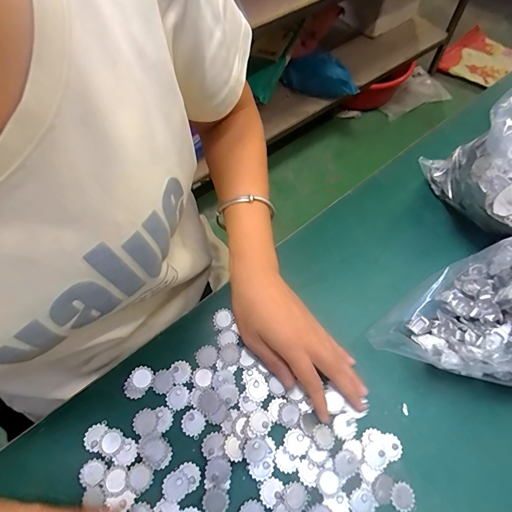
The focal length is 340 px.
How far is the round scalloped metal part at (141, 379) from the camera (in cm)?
31.5
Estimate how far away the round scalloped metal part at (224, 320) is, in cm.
34.4
